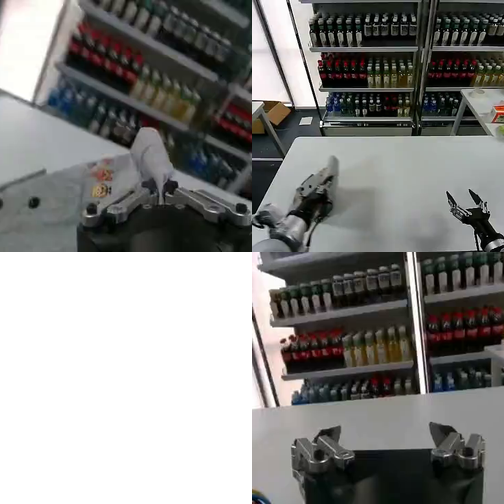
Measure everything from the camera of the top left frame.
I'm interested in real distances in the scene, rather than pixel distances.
> What's the straight distance from pixel 236,98 over to pixel 68,105?
1.19 meters
> What distance separates pixel 211,58 from pixel 36,60?
1.37 meters
> Are the camera and pixel 125,129 separated by more than 3 meters?
no
